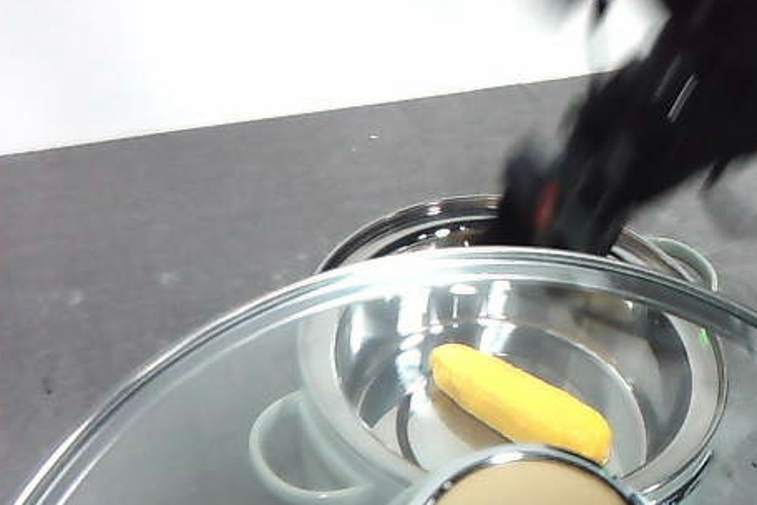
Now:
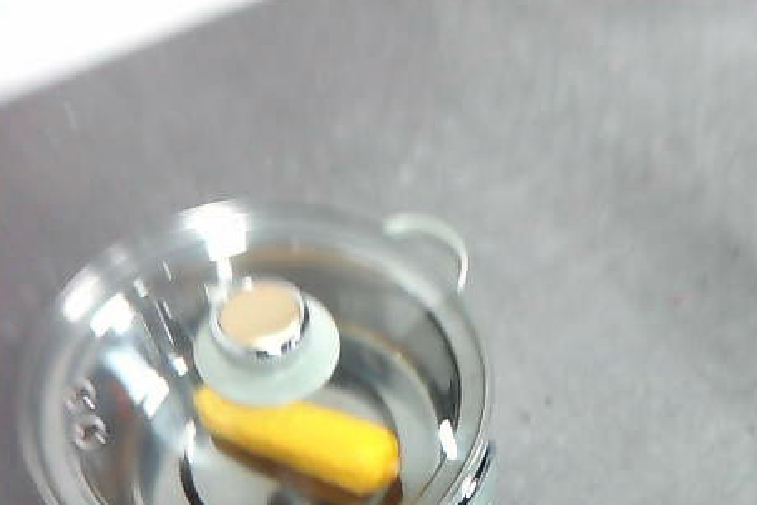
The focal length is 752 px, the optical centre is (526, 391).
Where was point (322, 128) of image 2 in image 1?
hidden
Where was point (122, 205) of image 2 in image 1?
[396, 206]
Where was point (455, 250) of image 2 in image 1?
[709, 272]
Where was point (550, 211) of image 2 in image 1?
out of view
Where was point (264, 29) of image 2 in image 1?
[547, 102]
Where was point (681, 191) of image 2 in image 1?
out of view
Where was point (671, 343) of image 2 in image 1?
out of view
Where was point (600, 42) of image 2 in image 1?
out of view
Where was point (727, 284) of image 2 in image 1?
out of view
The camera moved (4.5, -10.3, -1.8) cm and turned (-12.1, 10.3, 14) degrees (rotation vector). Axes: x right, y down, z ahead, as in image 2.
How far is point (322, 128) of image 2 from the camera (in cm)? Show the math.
In image 1: hidden, so can't triangulate
Depth by eye ≈ 70.0 cm
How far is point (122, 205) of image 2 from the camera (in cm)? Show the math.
In image 1: (396, 206)
Lens distortion: small
Without the rotation = (396, 206) rotated by (12.1, -10.3, -14) degrees = (167, 72)
Parallax in y = 72 − 205 = -133 px
Pixels from centre = 72 − 391 = -319 px
Depth = (focal length × move down − pixels from centre × move ahead) ÷ parallax = (752 × (-10.3) − (-319) × (-1.8)) ÷ (-133) = (-7745.6 − 574.2) ÷ (-133) = -8319.8 ÷ (-133) = 62.6 cm
